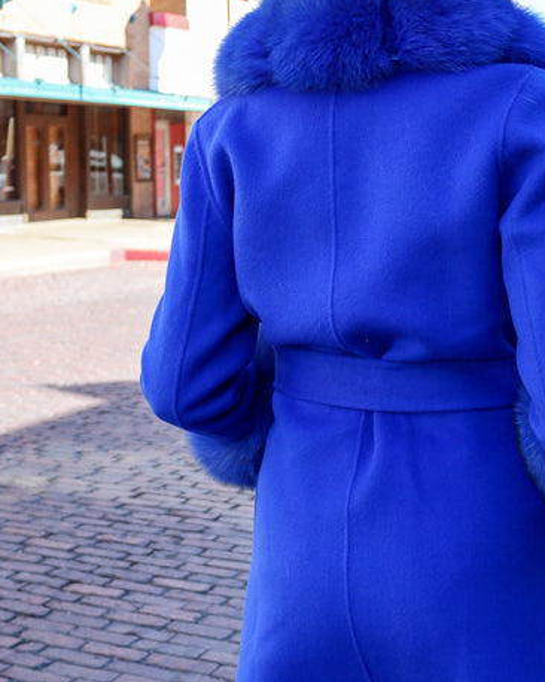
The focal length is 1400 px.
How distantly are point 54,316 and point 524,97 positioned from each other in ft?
41.0

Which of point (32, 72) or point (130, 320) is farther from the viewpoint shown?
point (32, 72)

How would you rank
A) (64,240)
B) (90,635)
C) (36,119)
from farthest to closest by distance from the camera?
(36,119) > (64,240) > (90,635)

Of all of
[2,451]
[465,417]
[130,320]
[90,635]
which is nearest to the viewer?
[465,417]

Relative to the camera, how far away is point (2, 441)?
25.8ft

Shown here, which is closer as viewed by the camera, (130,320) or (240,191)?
(240,191)

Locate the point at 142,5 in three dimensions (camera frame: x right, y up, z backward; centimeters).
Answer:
(-287, 745, -3157)

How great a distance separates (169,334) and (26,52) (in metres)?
27.2

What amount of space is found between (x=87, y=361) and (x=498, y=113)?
9373 millimetres

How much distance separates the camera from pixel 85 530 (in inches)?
239

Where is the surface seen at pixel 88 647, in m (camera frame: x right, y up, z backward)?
(-0.60, -1.01, -4.63)

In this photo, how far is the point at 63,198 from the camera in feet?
99.6

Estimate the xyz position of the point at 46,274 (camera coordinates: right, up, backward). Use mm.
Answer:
(-3017, 884, -19057)

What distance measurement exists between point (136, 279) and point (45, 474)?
37.1ft

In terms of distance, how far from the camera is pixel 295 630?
1786 mm

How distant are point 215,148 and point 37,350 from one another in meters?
9.72

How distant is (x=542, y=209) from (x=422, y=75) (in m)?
0.24

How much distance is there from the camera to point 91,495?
265 inches

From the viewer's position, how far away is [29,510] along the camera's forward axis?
644cm

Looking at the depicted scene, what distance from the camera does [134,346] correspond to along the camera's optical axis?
11744mm

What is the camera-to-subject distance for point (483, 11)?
1676 millimetres

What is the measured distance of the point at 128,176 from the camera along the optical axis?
32.0 meters

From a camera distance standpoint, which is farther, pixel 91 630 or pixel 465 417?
pixel 91 630
